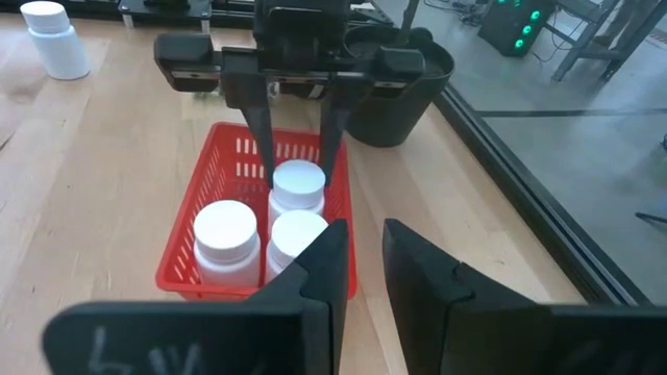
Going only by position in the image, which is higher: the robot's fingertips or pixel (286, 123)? In the image, pixel (286, 123) appears higher than the robot's fingertips.
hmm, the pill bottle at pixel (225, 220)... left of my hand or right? The pill bottle at pixel (225, 220)? left.
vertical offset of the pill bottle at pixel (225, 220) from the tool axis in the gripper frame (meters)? It's 0.03 m down in the gripper's frame.
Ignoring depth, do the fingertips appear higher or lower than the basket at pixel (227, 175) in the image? In the image, the fingertips appear lower than the basket at pixel (227, 175).
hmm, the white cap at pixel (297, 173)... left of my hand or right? The white cap at pixel (297, 173)? left.
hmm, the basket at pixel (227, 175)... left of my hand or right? The basket at pixel (227, 175)? left.
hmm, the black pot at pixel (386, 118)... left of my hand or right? The black pot at pixel (386, 118)? right.
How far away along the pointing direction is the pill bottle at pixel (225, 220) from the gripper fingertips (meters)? Roughly 0.08 m ahead of the tips.
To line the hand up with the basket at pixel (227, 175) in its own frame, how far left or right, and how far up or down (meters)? Move the gripper 0.11 m left and 0.04 m down.
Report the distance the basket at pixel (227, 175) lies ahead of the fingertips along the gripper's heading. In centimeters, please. Something like 19 cm.
